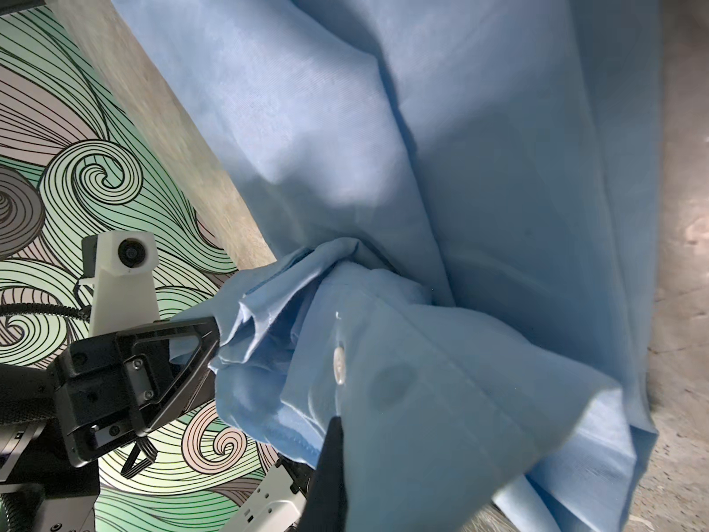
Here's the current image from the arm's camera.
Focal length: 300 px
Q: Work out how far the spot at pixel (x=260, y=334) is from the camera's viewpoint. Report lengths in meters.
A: Roughly 0.141 meters
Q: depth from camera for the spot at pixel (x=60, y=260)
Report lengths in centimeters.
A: Roughly 51.9 centimeters
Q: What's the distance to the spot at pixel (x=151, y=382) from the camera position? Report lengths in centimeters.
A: Roughly 19.7 centimeters
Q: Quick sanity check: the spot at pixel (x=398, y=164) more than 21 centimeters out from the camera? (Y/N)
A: N
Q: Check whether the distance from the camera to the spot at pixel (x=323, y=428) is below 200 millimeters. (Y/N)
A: Y
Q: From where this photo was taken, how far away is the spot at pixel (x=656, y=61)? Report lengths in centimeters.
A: Roughly 6.7 centimeters
